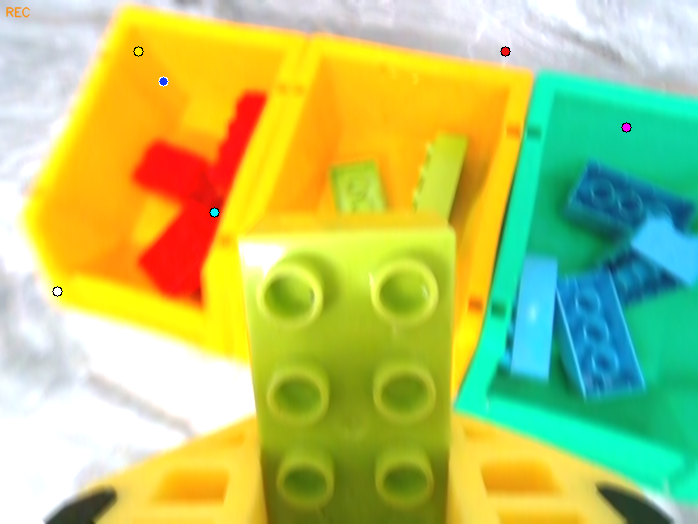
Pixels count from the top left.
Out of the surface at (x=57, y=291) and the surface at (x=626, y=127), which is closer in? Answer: the surface at (x=626, y=127)
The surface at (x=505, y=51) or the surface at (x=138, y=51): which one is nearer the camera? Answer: the surface at (x=138, y=51)
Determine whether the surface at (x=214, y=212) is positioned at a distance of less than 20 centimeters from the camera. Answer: no
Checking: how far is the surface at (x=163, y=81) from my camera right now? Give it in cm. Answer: 30.3 centimeters
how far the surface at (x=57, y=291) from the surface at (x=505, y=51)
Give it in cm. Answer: 33.4 centimeters
